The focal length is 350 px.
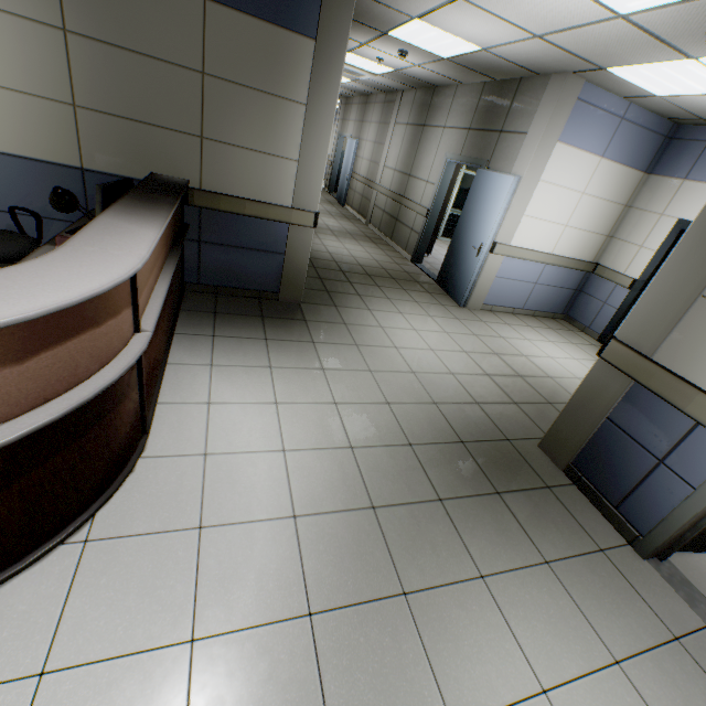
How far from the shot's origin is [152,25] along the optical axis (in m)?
2.89

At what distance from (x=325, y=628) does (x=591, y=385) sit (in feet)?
8.21

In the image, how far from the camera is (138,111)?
10.3ft

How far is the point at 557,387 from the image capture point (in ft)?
14.1

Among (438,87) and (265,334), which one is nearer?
(265,334)

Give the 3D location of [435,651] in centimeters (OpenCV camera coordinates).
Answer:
(38, 139, 164)

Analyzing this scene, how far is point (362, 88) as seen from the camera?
10.0 metres

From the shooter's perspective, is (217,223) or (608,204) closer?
(217,223)

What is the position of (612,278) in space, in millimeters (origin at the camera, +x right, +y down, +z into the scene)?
(4424, -1268, 6012)

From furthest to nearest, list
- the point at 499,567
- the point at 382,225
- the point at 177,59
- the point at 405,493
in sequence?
the point at 382,225 → the point at 177,59 → the point at 405,493 → the point at 499,567

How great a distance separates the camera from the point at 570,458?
2.89 meters

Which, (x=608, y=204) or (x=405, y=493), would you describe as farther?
(x=608, y=204)

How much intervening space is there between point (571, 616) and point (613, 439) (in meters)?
1.28

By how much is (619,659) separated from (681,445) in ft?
4.23

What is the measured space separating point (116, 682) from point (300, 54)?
175 inches

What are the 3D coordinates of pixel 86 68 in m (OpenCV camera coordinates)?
(-2.20, -2.35, 2.92)

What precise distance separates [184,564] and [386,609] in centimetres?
101

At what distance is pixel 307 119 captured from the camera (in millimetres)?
3512

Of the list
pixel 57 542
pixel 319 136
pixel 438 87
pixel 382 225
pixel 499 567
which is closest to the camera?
pixel 57 542

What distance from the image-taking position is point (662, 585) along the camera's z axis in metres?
2.25

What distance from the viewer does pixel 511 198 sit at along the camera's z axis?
5.08m

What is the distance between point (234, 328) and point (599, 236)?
6.19 metres

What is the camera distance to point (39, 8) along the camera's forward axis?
2.68m
